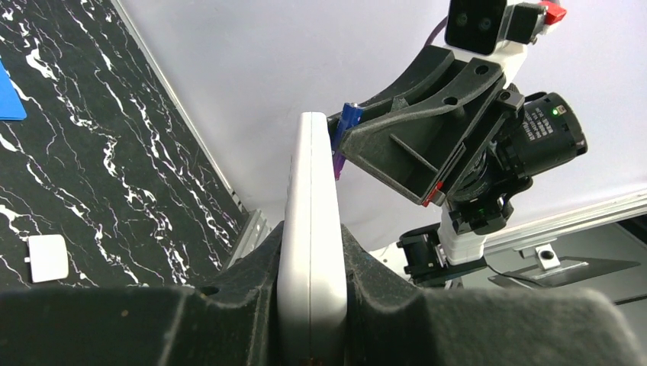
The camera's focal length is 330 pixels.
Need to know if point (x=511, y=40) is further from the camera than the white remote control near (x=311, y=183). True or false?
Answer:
true
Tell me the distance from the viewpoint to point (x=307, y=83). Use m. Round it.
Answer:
Roughly 0.70 m from the viewpoint.
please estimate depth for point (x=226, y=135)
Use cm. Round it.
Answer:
Estimated at 78 cm.
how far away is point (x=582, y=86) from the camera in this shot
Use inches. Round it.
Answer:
26 in or so.
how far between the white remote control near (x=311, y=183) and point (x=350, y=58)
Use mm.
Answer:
I'd say 618 mm.
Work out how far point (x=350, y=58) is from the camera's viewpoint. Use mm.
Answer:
The camera is 669 mm from point (x=350, y=58).
